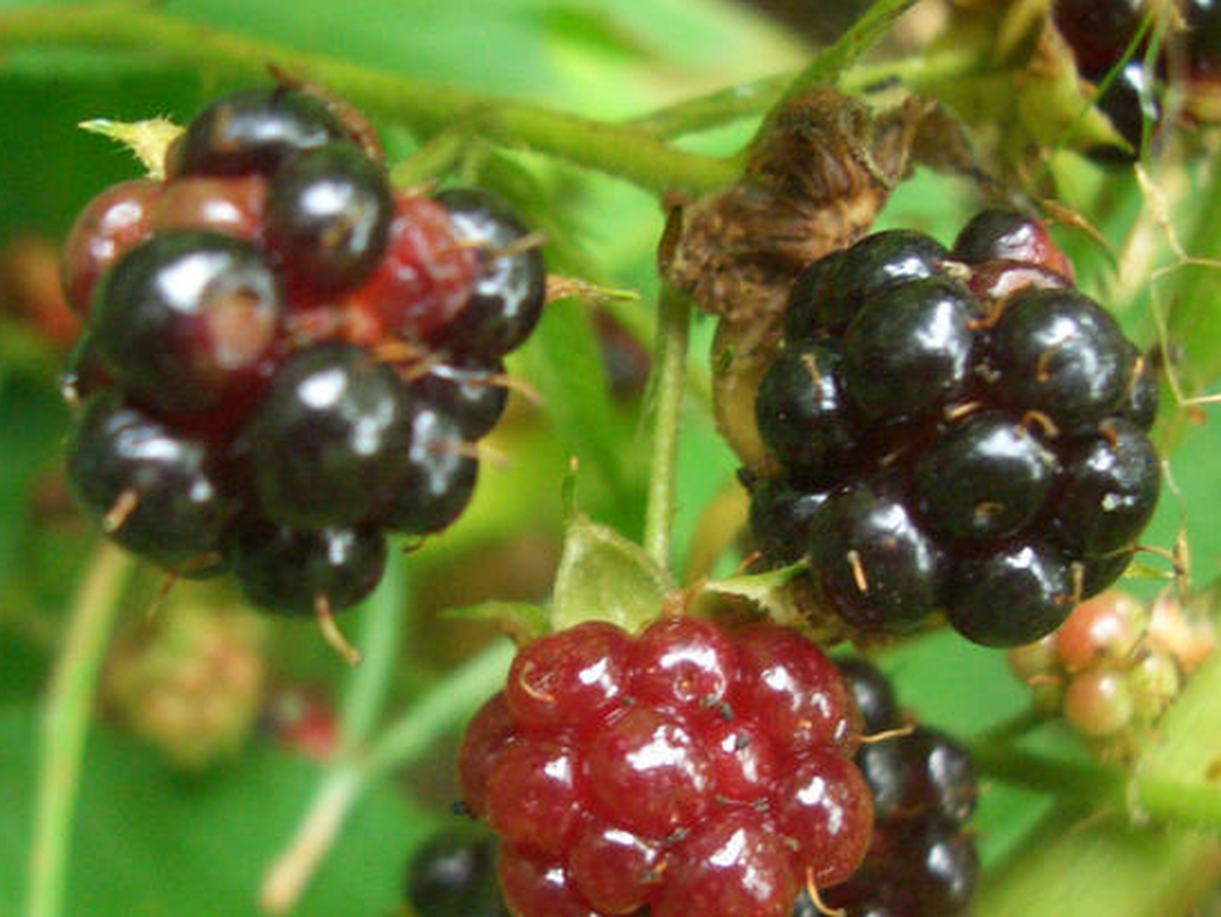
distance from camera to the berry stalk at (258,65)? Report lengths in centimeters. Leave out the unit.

10.5

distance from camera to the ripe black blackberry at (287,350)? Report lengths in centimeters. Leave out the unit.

7.8

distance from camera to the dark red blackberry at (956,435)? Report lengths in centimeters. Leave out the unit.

8.1

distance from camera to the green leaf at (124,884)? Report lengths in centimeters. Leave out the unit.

13.6

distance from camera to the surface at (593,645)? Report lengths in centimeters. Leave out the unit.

8.4

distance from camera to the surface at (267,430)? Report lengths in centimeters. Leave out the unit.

7.6

